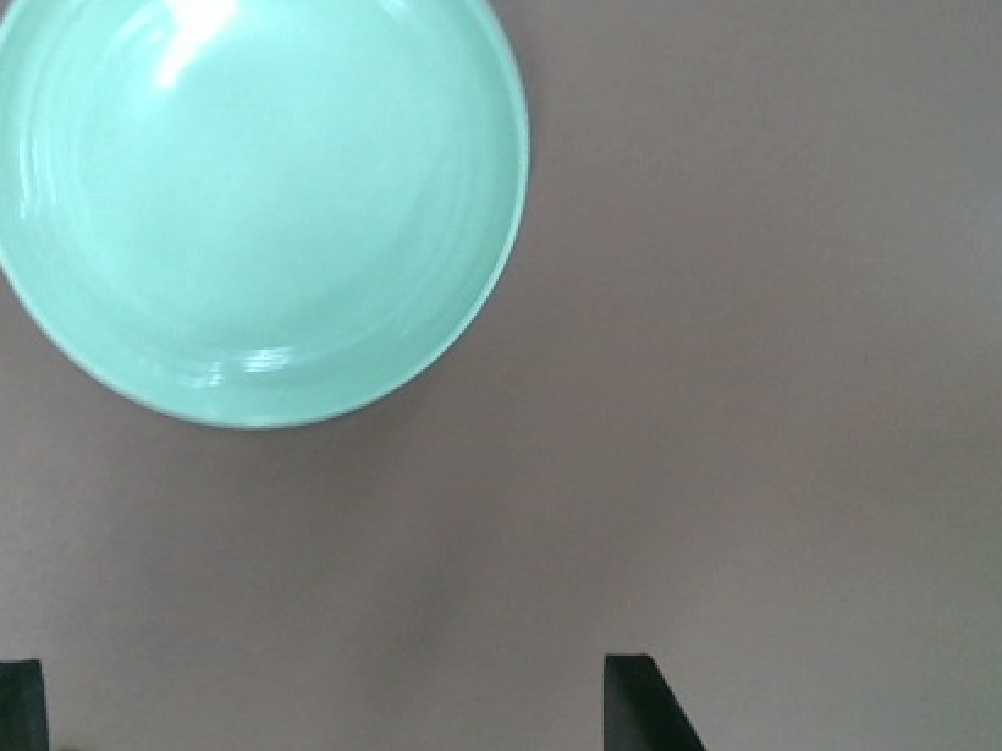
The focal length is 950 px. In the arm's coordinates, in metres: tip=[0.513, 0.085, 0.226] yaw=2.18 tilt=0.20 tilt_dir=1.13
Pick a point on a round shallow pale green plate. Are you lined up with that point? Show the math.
Round shallow pale green plate: pixel (252, 116)
Spot straight below the gripper: (296, 318)
Gap right in the picture ≈ -0.013 m
Gap up in the picture ≈ 0.080 m
Picture right, in the arm's axes = (cos(yaw), sin(yaw)) = (cos(2.18), sin(2.18)) = (-0.572, 0.820)
Picture up, in the arm's axes = (-sin(yaw), cos(yaw)) = (-0.820, -0.572)
Move = gap right * picture right + gap up * picture up = -0.013 * (-0.572, 0.820) + 0.080 * (-0.820, -0.572) = (-0.058, -0.056) m
Target = tip + move = (0.513, 0.085) + (-0.058, -0.056) = (0.455, 0.029) m
Length of the move = sqrt((-0.058)^2 + (-0.056)^2) = 0.081 m
Lined up (within 0.02 m)? 0.081 >= 0.02, so no
